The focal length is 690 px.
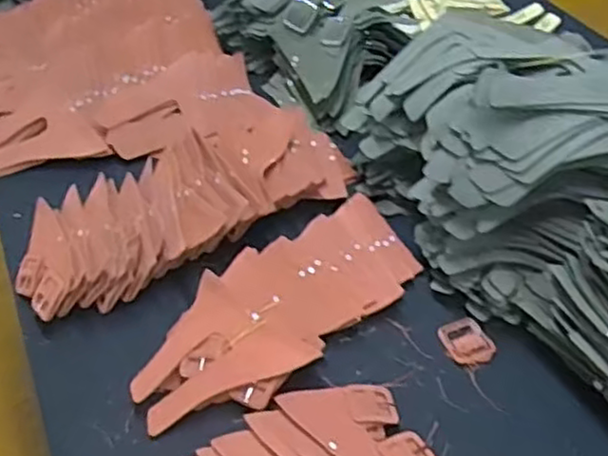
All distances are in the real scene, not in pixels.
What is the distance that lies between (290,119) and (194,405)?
1.428ft

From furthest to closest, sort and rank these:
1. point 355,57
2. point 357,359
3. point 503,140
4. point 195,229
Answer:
point 355,57
point 195,229
point 357,359
point 503,140

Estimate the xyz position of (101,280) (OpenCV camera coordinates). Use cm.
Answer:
(-23.7, 6.2, 81.0)

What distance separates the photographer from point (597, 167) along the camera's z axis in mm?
656

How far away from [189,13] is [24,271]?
1.765 ft

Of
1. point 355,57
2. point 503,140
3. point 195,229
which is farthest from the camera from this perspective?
point 355,57

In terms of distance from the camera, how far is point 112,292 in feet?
2.70

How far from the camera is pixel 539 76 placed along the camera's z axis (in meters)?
0.67

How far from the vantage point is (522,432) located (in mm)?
690

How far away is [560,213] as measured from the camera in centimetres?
69.8

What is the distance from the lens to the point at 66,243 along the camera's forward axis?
0.84 m

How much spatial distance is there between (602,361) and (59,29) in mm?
965

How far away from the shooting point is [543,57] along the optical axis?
707 mm

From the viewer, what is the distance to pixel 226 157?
894 millimetres

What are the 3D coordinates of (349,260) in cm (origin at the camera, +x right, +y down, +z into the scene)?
(5.4, 3.9, 83.5)

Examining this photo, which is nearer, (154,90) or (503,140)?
(503,140)

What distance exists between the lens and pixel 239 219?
84.6 centimetres

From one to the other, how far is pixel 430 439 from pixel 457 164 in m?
0.28

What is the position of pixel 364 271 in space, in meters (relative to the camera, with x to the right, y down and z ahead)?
(0.072, 0.051, 0.822)

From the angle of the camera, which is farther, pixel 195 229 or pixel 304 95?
pixel 304 95

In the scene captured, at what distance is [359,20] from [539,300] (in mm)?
492

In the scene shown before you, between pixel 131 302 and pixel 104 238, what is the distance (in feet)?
0.28
